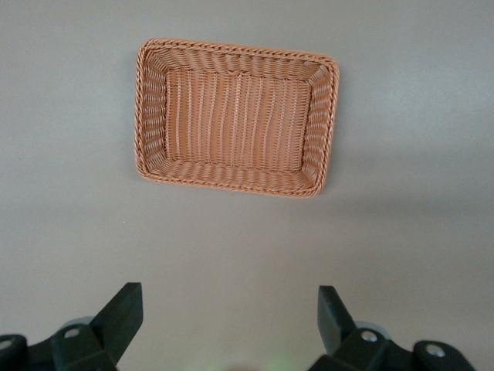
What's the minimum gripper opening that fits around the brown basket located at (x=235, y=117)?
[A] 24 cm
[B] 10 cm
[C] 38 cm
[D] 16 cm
[A]
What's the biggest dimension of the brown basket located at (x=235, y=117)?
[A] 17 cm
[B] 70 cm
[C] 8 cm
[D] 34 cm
[D]
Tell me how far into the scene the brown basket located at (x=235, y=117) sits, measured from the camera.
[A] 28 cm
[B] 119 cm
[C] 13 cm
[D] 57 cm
[D]
